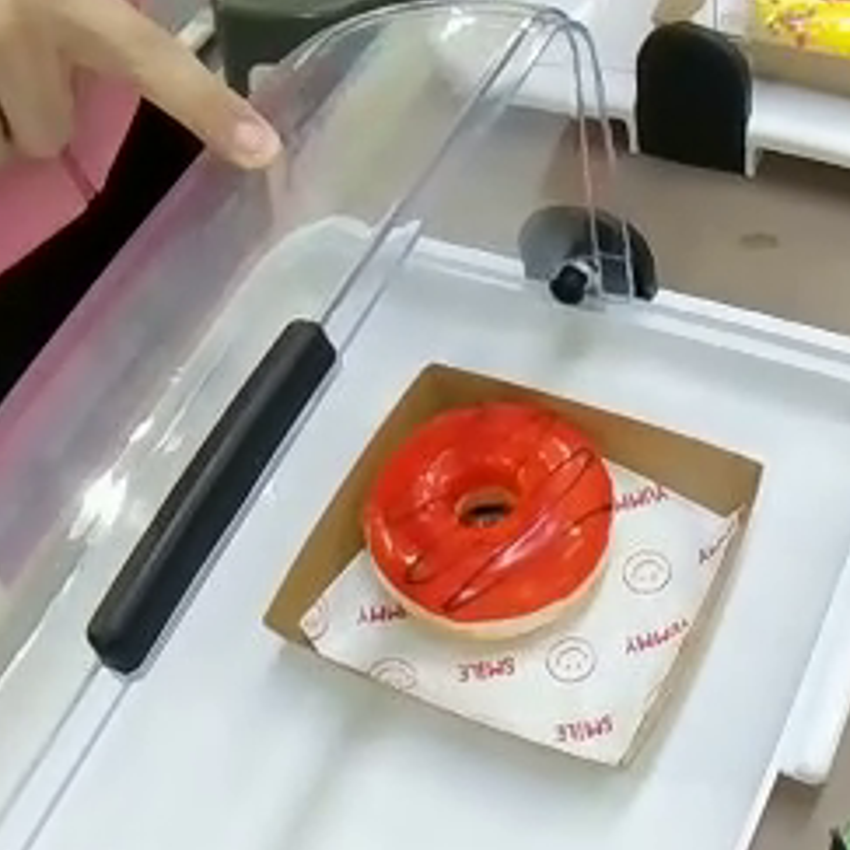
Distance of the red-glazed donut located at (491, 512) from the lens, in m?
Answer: Somewhere near 0.48 m.
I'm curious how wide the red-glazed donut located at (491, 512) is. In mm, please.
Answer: About 89 mm, judging by the image.
